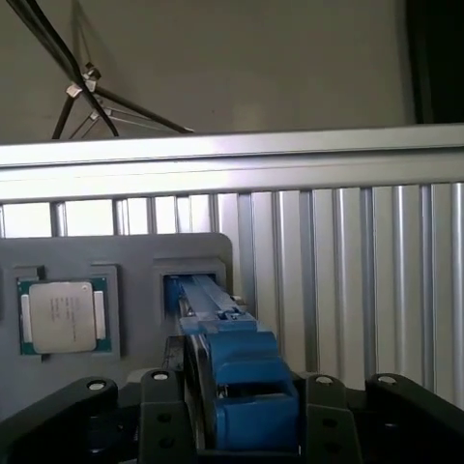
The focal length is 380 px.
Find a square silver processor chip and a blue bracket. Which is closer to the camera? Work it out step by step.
Square silver processor chip: pixel (62, 314), depth ≈ 23.6 cm
Blue bracket: pixel (255, 401), depth ≈ 10.0 cm
Compare the depths: 10.0 < 23.6
Closer to the camera: blue bracket
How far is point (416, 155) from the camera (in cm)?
26.7
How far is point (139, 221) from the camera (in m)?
0.26
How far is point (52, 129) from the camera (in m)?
1.09
